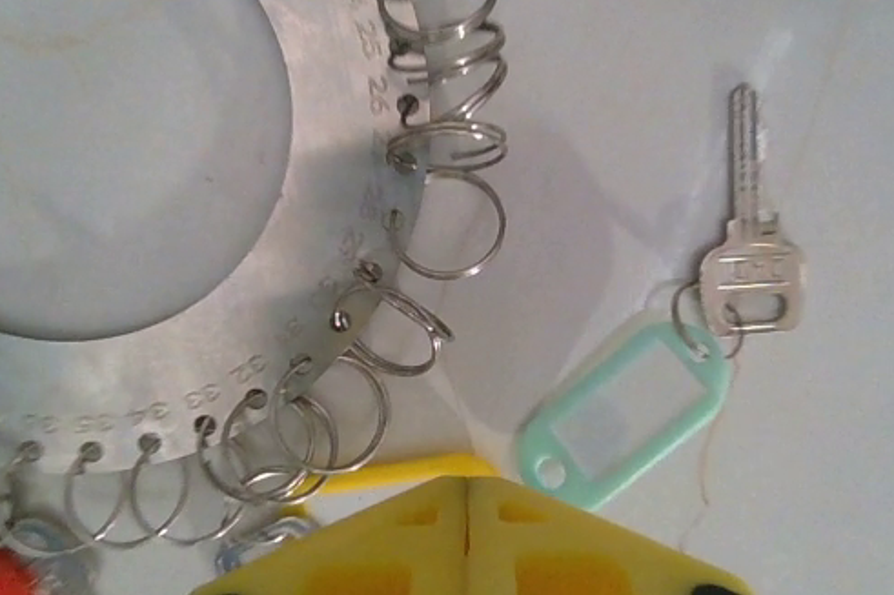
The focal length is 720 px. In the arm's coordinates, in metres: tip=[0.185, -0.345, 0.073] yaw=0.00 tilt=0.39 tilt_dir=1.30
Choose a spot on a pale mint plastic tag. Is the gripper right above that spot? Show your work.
Pale mint plastic tag: pixel (579, 457)
Where the gripper would land: (439, 396)
Error right in the picture ~ 0.030 m
Error up in the picture ~ -0.015 m
Picture right, in the arm's axes = (cos(yaw), sin(yaw)) = (cos(0.00), sin(0.00)) = (1.000, 0.000)
Picture up, in the arm's axes = (-sin(yaw), cos(yaw)) = (0.000, 1.000)
Move = error right * picture right + error up * picture up = 0.030 * (1.000, 0.000) + (-0.015) * (0.000, 1.000) = (0.030, -0.015) m
New position = tip + move = (0.185, -0.345) + (0.030, -0.015) = (0.215, -0.360) m
Distance to move = sqrt(0.030**2 + (-0.015)**2) = 0.034 m
Lined up (within 0.02 m)? 0.034 >= 0.02, so no
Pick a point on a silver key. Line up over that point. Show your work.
Silver key: pixel (754, 275)
Where the gripper would land: (439, 396)
Error right in the picture ~ 0.068 m
Error up in the picture ~ 0.023 m
Picture right, in the arm's axes = (cos(yaw), sin(yaw)) = (cos(0.00), sin(0.00)) = (1.000, 0.000)
Picture up, in the arm's axes = (-sin(yaw), cos(yaw)) = (0.000, 1.000)
Move = error right * picture right + error up * picture up = 0.068 * (1.000, 0.000) + 0.023 * (0.000, 1.000) = (0.068, 0.023) m
New position = tip + move = (0.185, -0.345) + (0.068, 0.023) = (0.253, -0.322) m
Distance to move = sqrt(0.068**2 + 0.023**2) = 0.072 m
Lined up to begin with (within 0.02 m)? 0.072 >= 0.02, so no
